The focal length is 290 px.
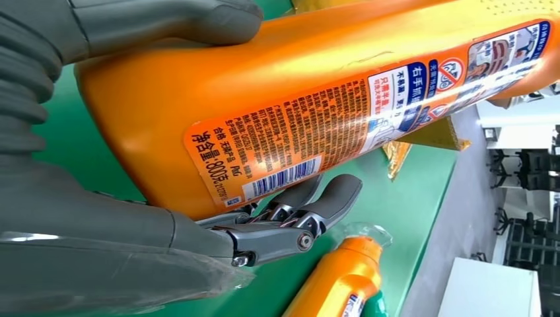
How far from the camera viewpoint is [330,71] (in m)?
0.106

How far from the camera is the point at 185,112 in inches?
3.62

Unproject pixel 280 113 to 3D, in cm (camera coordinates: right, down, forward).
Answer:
(0.0, -1.8, 10.4)

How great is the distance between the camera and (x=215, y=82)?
0.094 m

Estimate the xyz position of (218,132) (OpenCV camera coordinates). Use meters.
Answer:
(-0.021, -0.010, 0.098)

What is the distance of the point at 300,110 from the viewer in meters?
0.107

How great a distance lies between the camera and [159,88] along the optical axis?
90 mm

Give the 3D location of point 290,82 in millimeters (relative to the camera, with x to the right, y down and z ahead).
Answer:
(4, -29, 102)

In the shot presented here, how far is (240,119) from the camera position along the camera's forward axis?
9.9 centimetres

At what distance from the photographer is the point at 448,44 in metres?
0.121

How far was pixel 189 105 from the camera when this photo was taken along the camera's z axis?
0.092 meters

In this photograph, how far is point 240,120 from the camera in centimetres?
9.9
